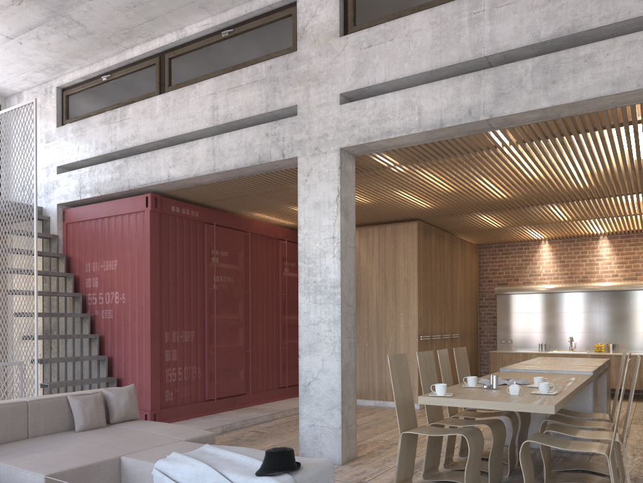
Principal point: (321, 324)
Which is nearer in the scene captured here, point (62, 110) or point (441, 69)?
point (441, 69)

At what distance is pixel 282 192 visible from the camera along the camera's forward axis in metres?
7.54

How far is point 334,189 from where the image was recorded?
569 cm

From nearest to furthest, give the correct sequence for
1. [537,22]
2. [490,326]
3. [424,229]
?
1. [537,22]
2. [424,229]
3. [490,326]

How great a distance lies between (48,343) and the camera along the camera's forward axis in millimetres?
8316

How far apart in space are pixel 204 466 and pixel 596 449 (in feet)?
9.13

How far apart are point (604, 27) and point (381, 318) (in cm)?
588

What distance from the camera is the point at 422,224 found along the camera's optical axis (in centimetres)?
959

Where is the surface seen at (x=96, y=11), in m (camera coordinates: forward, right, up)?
(6.46, -2.64, 3.67)

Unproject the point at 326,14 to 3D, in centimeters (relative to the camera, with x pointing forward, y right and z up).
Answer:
(573, 5, 322)

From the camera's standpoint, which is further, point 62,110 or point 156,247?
point 62,110

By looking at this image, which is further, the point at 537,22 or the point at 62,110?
the point at 62,110

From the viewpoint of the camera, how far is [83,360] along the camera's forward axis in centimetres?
729

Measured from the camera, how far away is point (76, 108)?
810cm

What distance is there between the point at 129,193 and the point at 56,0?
7.56 ft

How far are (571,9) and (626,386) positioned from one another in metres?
7.78

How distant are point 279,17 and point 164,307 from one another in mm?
3858

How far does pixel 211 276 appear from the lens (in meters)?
8.28

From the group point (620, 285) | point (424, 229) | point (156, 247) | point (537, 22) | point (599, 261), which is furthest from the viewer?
point (599, 261)

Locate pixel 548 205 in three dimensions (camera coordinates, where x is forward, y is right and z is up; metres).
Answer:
(8.53, 3.52, 1.83)

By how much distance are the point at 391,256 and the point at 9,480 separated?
7026mm

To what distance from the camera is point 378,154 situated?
588 centimetres

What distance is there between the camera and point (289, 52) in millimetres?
6073
